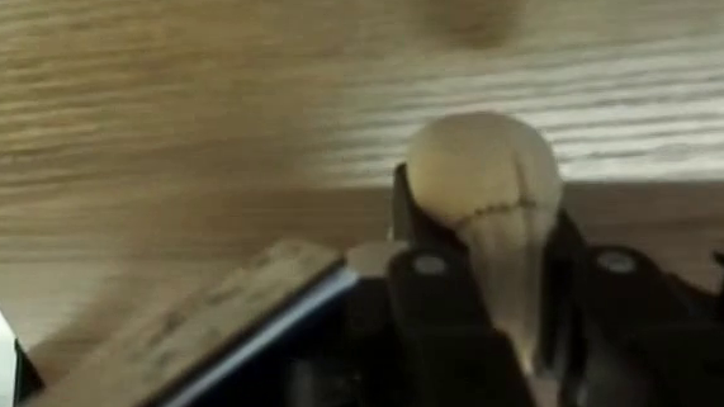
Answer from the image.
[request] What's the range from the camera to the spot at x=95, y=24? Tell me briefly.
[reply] The spot at x=95, y=24 is at a depth of 0.195 m.
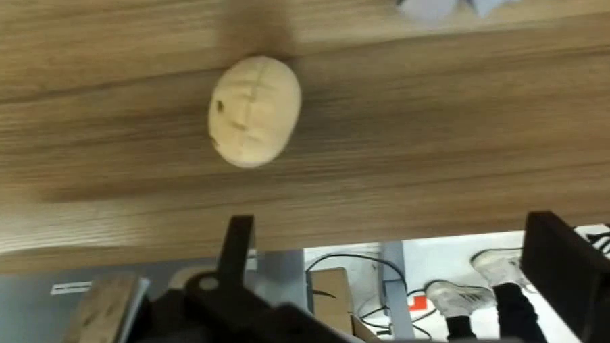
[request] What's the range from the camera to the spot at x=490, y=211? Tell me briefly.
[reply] The spot at x=490, y=211 is at a depth of 0.308 m.
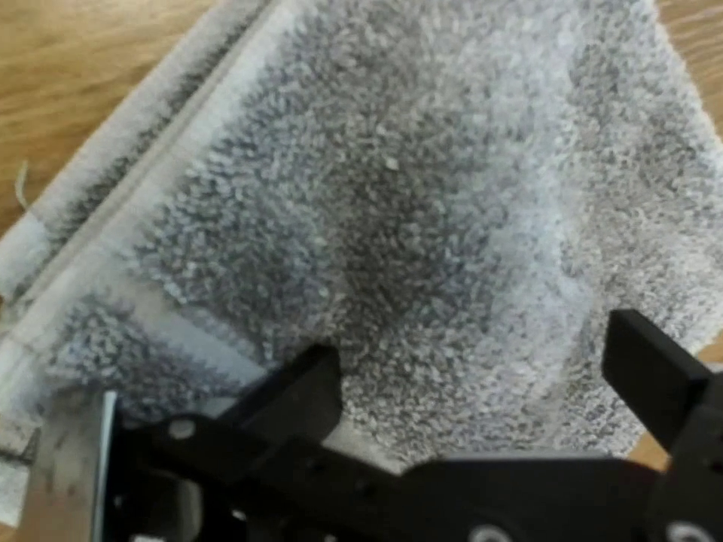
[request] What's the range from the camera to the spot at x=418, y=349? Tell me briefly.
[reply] The spot at x=418, y=349 is at a depth of 0.152 m.
